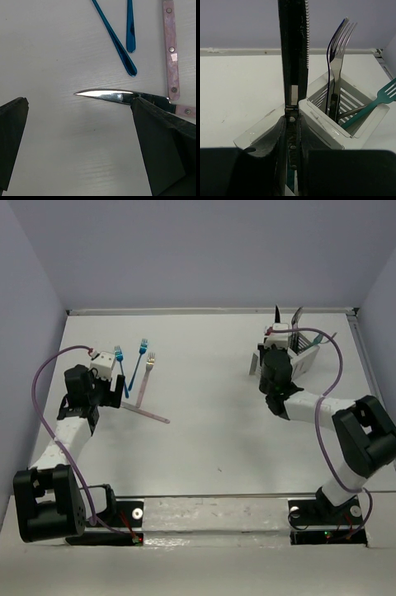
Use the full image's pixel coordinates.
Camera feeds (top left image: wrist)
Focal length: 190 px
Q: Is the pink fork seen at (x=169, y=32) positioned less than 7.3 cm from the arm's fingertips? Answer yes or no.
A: no
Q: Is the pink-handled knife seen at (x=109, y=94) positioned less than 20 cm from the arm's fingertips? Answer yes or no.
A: yes
